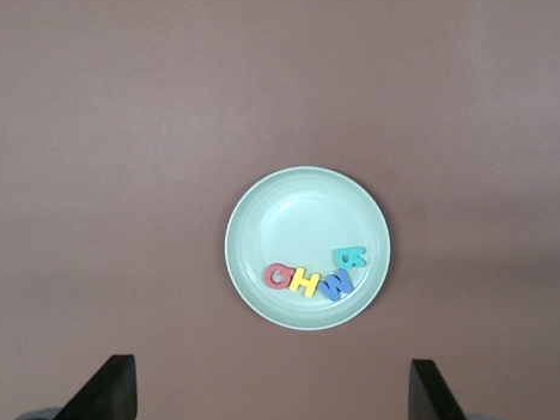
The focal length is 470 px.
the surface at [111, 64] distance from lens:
23 inches
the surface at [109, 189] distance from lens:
24 inches
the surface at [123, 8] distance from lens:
23 inches
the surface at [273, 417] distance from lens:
24 inches
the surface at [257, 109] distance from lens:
23 inches
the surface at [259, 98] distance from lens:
22 inches
